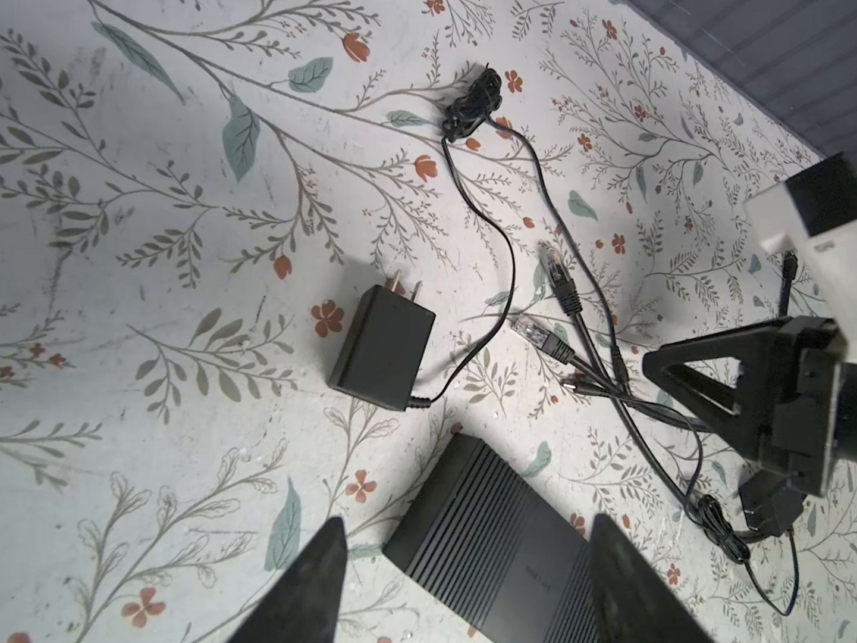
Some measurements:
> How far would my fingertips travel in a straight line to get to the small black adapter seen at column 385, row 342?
10.9 cm
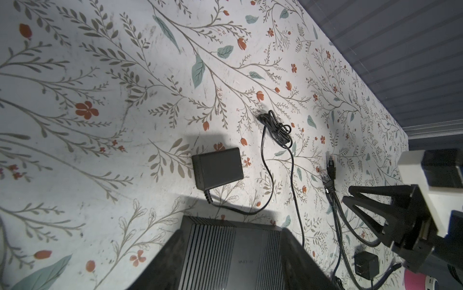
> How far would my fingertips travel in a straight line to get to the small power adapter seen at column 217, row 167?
8.2 cm
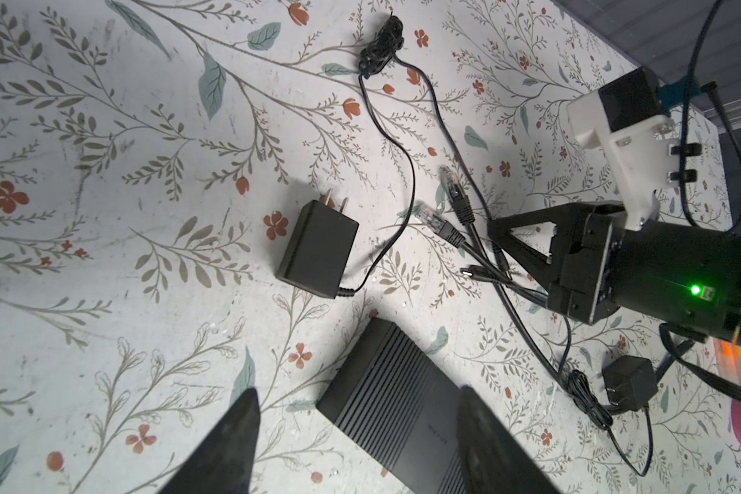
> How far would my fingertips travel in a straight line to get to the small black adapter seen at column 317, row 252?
10.5 cm
